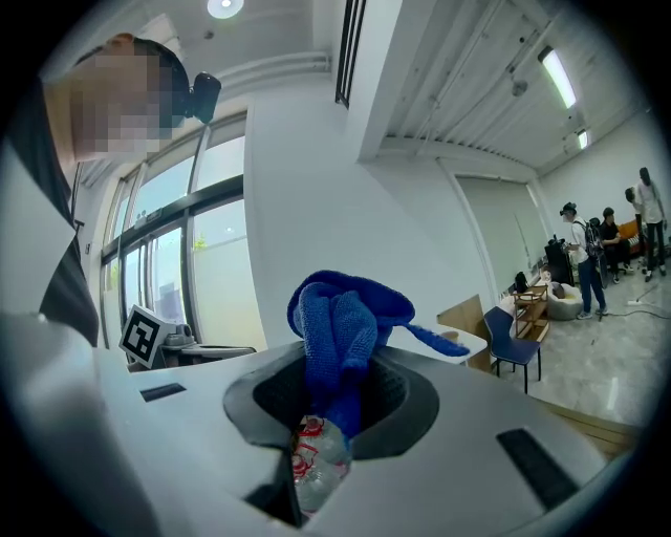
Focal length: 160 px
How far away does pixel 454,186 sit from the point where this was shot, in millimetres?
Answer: Around 1518 millimetres
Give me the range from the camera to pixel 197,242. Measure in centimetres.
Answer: Around 146.8 centimetres
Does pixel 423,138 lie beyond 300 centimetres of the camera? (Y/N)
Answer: N
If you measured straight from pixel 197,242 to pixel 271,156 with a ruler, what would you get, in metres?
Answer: Around 1.263 metres
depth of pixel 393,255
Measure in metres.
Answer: Around 1.303 metres
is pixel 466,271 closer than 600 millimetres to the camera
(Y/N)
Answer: N
